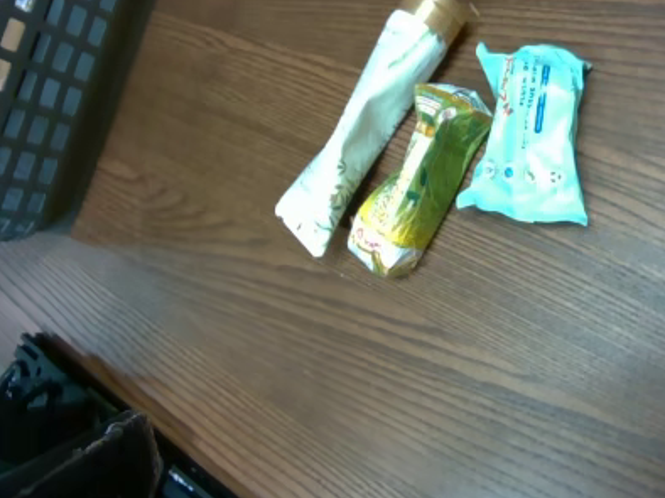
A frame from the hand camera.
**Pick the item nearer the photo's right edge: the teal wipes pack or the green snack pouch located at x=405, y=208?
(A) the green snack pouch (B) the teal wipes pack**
B

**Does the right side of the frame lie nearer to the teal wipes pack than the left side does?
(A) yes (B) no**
A

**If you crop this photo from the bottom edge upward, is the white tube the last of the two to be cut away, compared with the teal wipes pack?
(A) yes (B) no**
A

